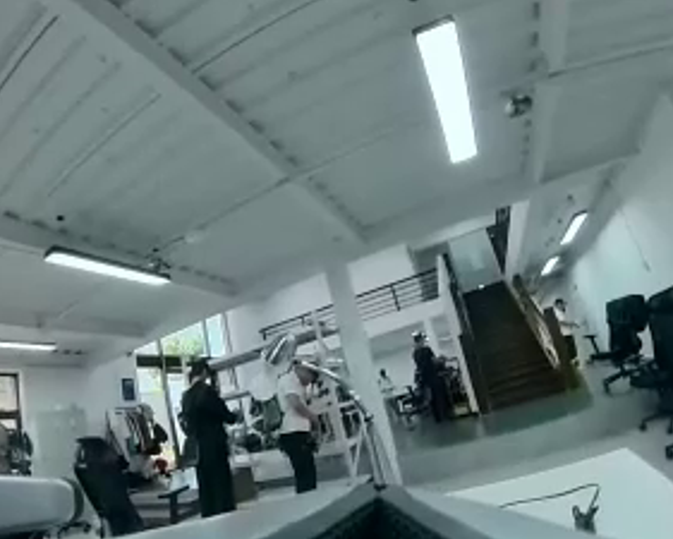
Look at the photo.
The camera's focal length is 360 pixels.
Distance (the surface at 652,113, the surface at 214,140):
12.6ft
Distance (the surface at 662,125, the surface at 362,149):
9.3ft
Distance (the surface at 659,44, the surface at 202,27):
10.5ft
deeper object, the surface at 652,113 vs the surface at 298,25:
the surface at 652,113
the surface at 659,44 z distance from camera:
6.4ft
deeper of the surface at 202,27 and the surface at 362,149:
the surface at 362,149
